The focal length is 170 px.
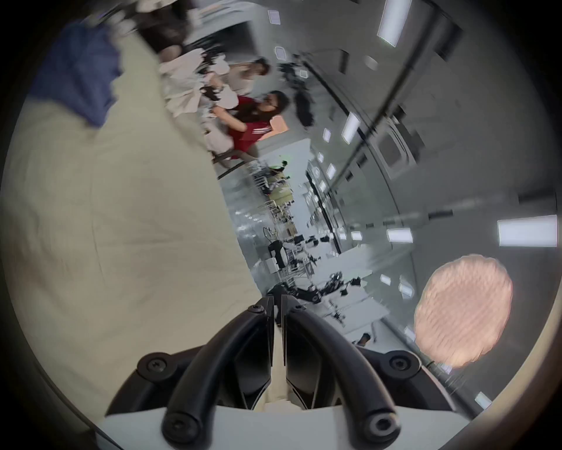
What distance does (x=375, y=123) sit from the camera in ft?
10.294

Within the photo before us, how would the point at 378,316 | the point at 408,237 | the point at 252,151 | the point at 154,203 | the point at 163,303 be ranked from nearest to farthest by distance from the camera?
1. the point at 163,303
2. the point at 154,203
3. the point at 252,151
4. the point at 378,316
5. the point at 408,237

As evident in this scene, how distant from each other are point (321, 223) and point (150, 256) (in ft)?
23.785

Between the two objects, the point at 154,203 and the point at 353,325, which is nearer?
the point at 154,203

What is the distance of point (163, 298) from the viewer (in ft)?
0.936

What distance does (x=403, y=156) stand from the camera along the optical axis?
2.441 metres

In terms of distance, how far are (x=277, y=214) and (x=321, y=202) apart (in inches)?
81.31

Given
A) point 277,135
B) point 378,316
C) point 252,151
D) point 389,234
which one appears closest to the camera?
point 252,151

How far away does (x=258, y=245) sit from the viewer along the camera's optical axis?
3385 millimetres

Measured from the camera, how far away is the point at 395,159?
8.900 feet

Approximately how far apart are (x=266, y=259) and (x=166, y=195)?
318.9 centimetres

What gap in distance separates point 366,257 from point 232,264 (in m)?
6.109

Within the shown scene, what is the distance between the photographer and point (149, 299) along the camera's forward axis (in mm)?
247

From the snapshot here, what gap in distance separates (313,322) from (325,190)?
7707 mm

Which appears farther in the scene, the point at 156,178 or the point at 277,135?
the point at 277,135

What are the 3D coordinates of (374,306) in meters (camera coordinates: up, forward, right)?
(-1.477, 2.523, 1.721)

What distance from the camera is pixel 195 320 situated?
349mm

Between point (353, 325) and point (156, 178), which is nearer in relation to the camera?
point (156, 178)

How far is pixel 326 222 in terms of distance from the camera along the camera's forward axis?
7.243 m

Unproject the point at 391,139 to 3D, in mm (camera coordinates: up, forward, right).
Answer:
(1711, 2532, 2180)

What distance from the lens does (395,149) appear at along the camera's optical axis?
2.572 m

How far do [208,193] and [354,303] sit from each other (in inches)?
136.05

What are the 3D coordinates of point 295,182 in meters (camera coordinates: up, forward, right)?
(1.952, 7.338, 0.633)
